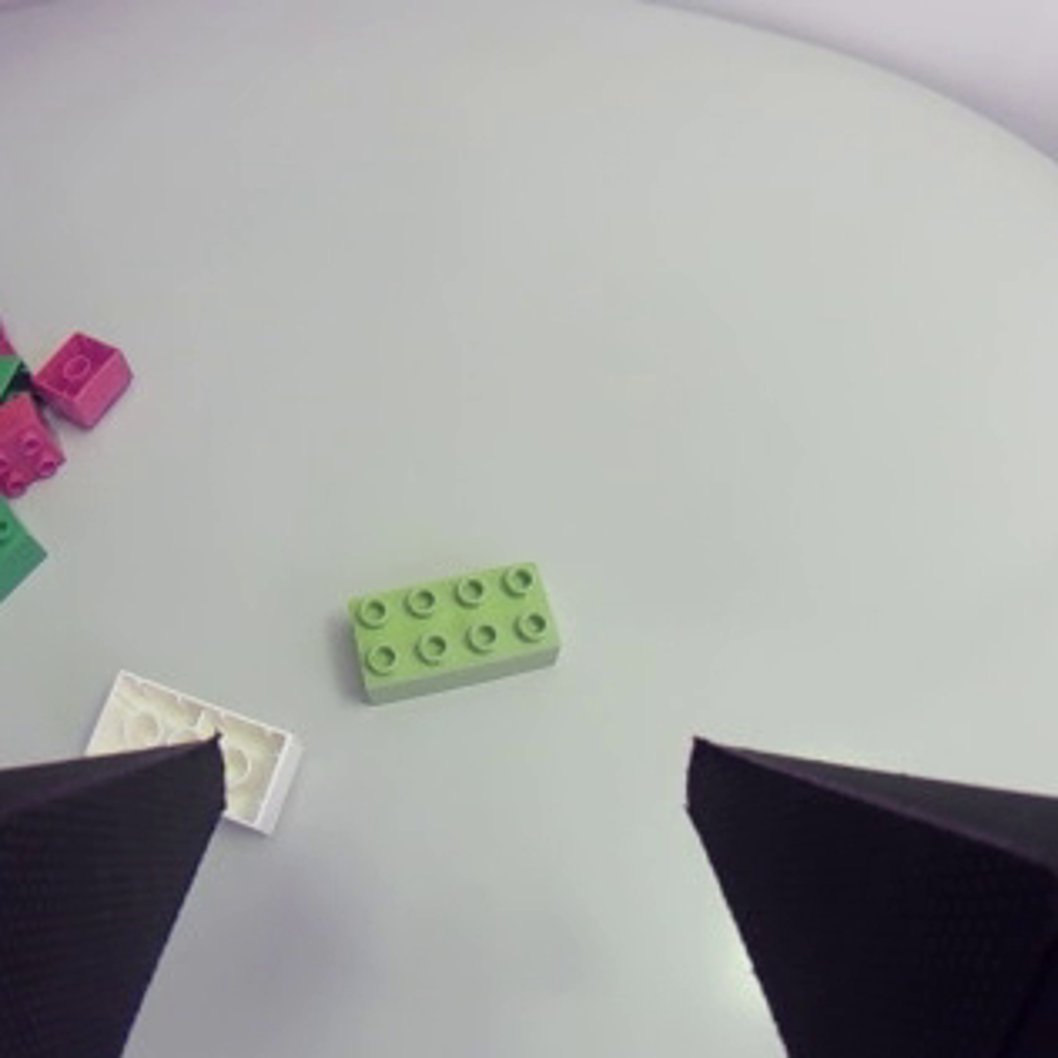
Input: how long is the large green brick @ (463, 631) actually, not in the image
Output: about 6.0 cm
Input: For my lab report, what is the width of the large green brick @ (463, 631)?
Output: about 3.4 cm
